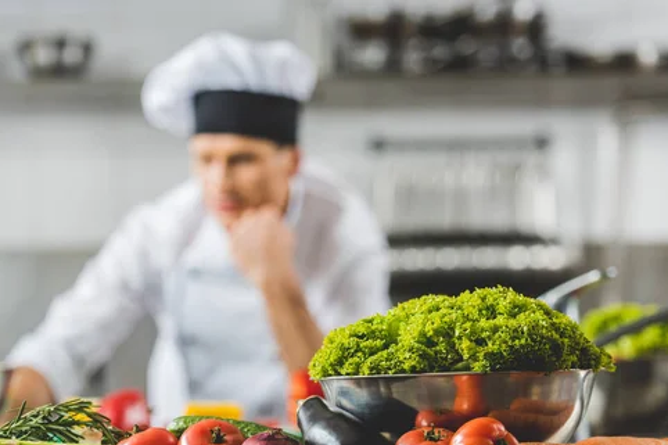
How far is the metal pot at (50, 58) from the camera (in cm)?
452.7
